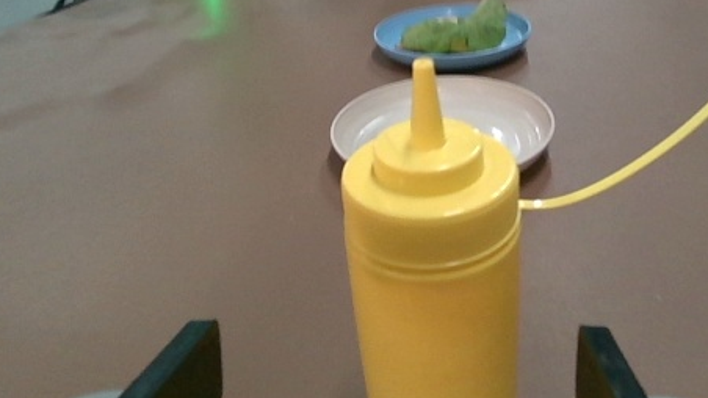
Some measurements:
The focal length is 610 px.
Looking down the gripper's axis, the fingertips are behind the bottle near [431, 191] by 27 mm.
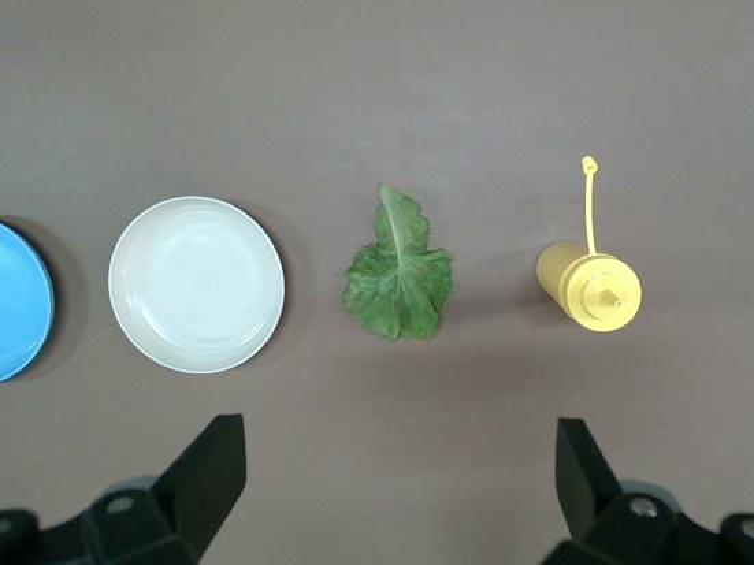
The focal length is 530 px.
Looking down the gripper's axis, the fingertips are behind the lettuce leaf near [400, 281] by 413 mm.
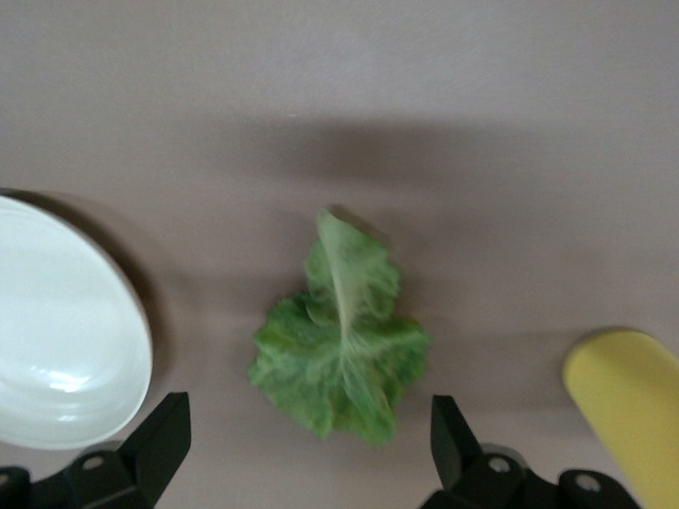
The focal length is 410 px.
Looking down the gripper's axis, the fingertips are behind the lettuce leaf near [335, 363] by 103 mm.
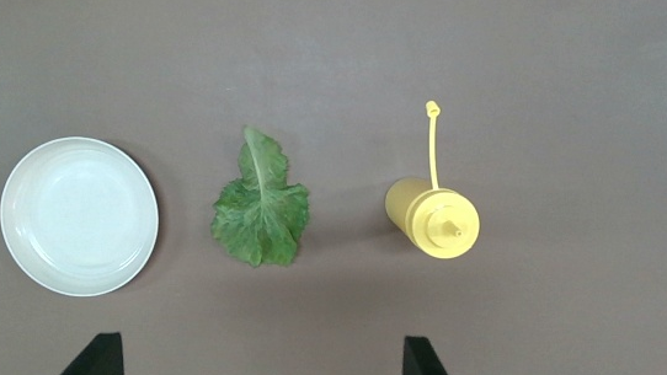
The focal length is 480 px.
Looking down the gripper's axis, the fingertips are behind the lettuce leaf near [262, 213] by 415 mm.
